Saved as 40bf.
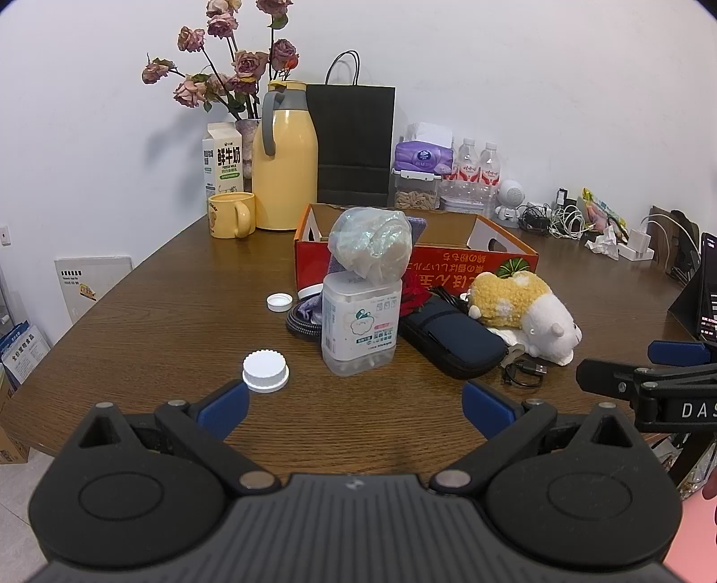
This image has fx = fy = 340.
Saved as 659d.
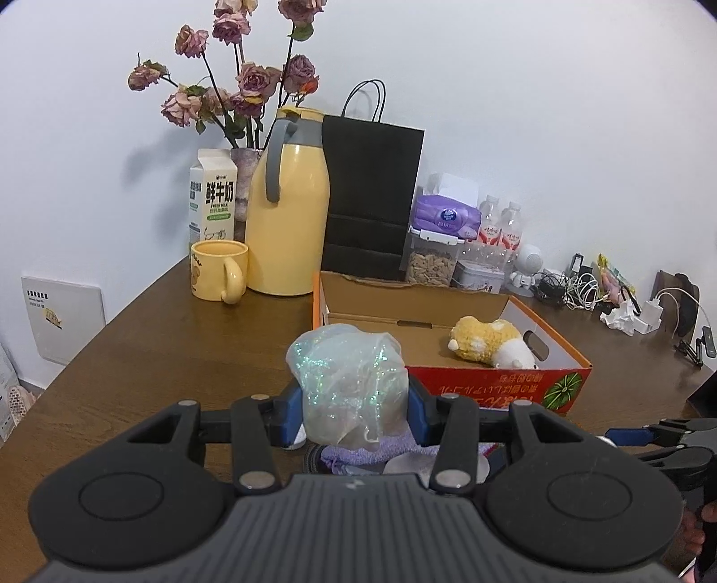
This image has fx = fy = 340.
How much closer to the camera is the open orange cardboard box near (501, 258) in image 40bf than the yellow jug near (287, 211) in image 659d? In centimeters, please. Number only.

9.1

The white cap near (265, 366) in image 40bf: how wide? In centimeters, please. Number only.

4.0

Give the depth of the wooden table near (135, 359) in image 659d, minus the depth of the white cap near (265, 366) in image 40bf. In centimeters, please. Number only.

5.7

